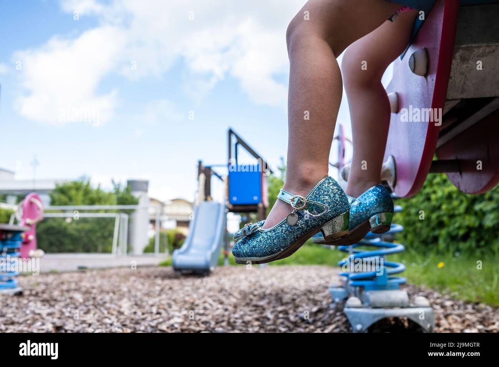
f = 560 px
Prompt: Measured side to side, is the blue coil spring at 369,256 larger than 0.3 m? Yes or no?
Response: No.

Prompt: The blue glitter shoe at 296,224, length end to end? Roughly is fine.
Response: I make the blue glitter shoe at 296,224 about 0.19 m.

Prompt: I'm curious how long the shoe sole at 298,243 is. Roughly is fine.
Response: Probably 0.18 m.

Prompt: At what distance from the camera does the blue coil spring at 369,256 appear? Roughly is fine.
Response: Close to 1.64 m.

